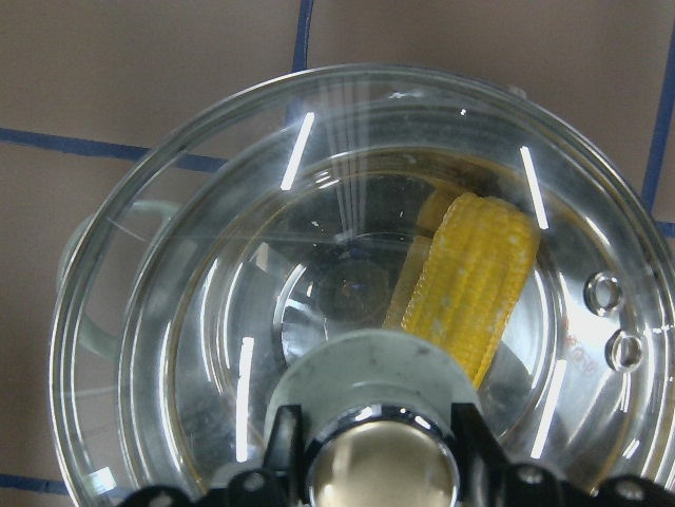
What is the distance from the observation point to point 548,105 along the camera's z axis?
31.8cm

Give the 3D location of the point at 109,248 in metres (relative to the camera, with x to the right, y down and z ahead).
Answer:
(-0.092, -0.001, 0.191)

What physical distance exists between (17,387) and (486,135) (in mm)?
345

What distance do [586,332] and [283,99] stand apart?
6.83 inches

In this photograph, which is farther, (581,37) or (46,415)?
(46,415)

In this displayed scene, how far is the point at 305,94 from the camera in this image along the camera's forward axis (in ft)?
0.663

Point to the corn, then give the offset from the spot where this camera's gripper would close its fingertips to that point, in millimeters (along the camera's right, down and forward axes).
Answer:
(475, 275), offset (52, -48, 72)

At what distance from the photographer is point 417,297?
0.808 feet

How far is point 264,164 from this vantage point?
0.209 metres

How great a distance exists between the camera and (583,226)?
211 mm

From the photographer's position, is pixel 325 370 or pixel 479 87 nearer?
pixel 325 370

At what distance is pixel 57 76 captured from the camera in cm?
31.0

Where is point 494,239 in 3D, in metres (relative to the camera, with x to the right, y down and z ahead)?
(0.071, -0.005, 0.229)

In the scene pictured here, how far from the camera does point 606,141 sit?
0.322m

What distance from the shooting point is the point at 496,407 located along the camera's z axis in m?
0.265

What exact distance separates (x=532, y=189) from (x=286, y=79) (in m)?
0.116

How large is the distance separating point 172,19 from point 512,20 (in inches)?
8.52

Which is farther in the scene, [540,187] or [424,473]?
[540,187]
